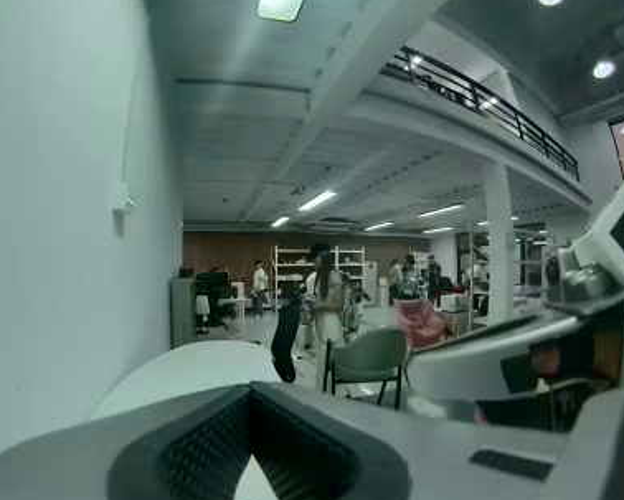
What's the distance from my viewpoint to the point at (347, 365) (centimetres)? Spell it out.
one hundred forty-seven centimetres
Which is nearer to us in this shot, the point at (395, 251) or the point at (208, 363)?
the point at (208, 363)
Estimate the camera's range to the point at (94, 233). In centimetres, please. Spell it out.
forty-eight centimetres
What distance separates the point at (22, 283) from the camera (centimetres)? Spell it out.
twenty-one centimetres
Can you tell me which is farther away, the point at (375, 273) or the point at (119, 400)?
the point at (375, 273)
